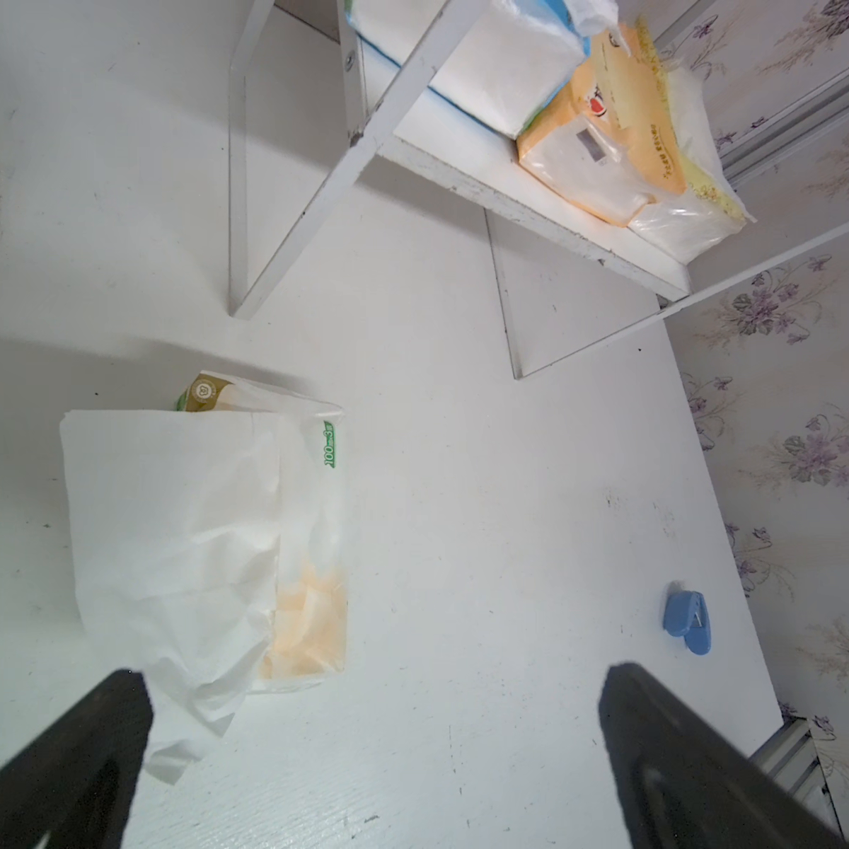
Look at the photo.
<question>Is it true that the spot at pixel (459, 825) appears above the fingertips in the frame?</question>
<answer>No</answer>
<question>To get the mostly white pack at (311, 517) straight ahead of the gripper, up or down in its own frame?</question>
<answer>Down</answer>
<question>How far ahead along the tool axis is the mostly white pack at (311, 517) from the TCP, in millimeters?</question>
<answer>141 millimeters</answer>
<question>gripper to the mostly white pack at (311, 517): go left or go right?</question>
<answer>Left</answer>
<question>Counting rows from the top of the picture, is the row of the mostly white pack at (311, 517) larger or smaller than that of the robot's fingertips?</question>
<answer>Smaller</answer>
